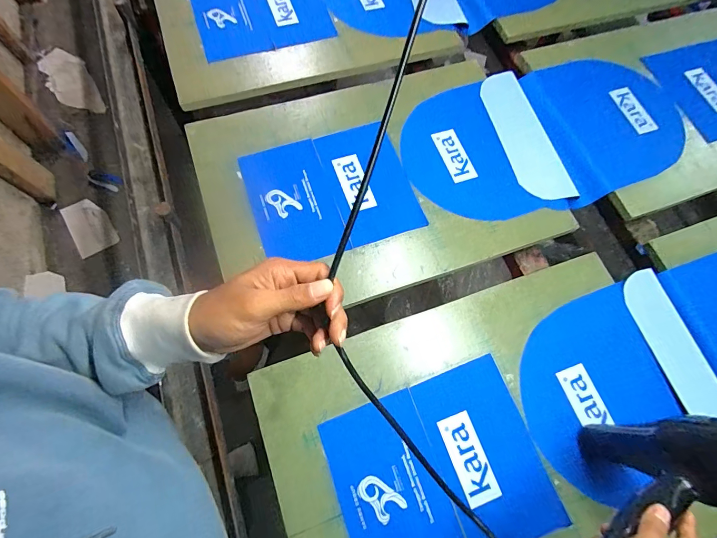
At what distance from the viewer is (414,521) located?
0.510 metres

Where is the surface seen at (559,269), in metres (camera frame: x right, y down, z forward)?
(0.356, 0.001, 0.650)

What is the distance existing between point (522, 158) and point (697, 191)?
0.345 m

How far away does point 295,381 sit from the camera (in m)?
0.563

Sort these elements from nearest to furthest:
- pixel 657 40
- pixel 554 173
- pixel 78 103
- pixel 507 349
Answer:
pixel 507 349 → pixel 554 173 → pixel 657 40 → pixel 78 103

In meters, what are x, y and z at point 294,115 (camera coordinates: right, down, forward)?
(-0.129, -0.310, 0.742)

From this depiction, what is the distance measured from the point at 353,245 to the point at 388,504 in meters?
0.402

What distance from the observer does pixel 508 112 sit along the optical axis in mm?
789

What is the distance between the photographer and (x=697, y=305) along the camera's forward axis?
0.647 meters

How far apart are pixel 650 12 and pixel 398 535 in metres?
1.307

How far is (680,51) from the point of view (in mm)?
884

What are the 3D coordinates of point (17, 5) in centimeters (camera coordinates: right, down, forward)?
(-154.5, -119.5, 166.6)

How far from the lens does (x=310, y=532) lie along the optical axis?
496 millimetres

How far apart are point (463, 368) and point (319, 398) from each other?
0.232 meters

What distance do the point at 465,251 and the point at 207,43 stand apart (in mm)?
785

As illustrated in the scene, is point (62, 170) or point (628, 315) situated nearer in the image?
point (628, 315)

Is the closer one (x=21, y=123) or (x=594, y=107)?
(x=594, y=107)

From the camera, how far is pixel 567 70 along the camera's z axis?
835mm

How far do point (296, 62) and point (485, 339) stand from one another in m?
0.692

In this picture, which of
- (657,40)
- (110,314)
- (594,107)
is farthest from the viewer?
(657,40)

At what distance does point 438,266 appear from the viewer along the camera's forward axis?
652mm

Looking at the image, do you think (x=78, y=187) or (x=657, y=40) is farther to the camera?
(x=78, y=187)

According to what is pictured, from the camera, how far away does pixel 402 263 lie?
65.0cm
